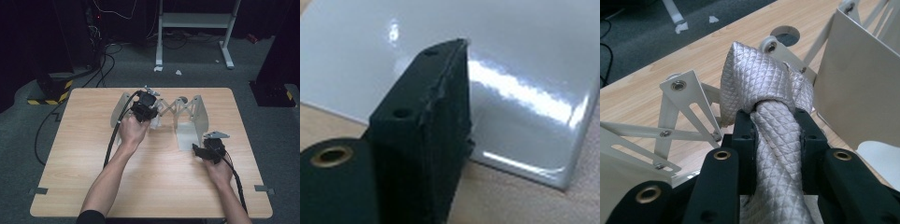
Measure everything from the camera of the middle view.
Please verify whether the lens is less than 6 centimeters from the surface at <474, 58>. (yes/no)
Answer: No.
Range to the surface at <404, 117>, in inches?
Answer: Approximately 2.8 inches.
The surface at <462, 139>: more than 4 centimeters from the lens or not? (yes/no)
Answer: Yes.
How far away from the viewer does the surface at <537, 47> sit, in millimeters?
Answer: Approximately 116 millimeters.
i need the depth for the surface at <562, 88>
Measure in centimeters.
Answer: Approximately 11.0 centimeters.
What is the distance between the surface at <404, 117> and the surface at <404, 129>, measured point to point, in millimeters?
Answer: Approximately 3 millimeters.
